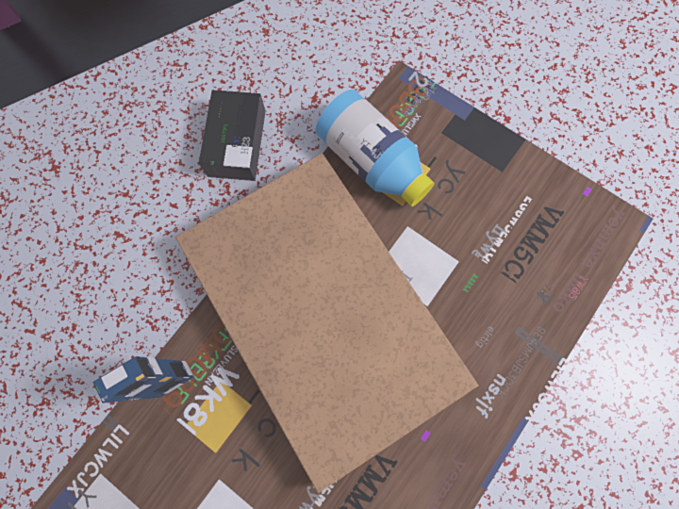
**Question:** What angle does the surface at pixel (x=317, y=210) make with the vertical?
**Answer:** 90°

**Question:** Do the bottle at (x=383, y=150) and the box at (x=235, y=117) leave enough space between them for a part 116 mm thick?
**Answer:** no

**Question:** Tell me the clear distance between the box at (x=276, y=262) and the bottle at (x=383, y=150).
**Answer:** 14 mm

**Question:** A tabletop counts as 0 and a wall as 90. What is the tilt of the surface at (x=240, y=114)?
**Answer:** 0°

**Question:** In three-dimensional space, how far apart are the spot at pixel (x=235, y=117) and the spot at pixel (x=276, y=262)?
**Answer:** 154 mm

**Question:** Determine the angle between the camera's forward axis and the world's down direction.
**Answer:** 15°

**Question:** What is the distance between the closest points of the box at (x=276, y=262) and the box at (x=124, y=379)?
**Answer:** 52 mm

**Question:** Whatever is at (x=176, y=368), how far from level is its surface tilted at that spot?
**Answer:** 90°

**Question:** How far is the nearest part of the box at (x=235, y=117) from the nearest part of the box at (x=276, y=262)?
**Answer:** 26 mm

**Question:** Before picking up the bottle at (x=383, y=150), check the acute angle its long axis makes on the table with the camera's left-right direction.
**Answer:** 47°

